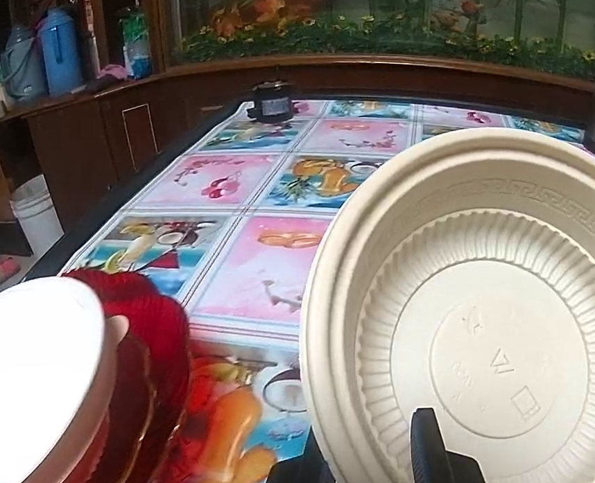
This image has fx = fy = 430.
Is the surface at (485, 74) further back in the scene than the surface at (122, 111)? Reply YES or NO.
NO.
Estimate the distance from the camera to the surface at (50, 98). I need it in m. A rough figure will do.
~1.44 m.
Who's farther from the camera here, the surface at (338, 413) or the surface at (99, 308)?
The surface at (99, 308).
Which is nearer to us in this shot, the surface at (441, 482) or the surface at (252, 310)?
The surface at (441, 482).
